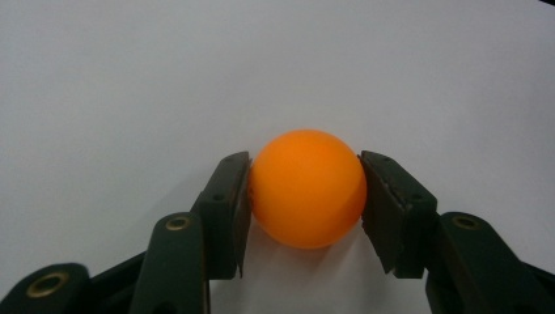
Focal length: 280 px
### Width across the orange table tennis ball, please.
About 1.3 inches.

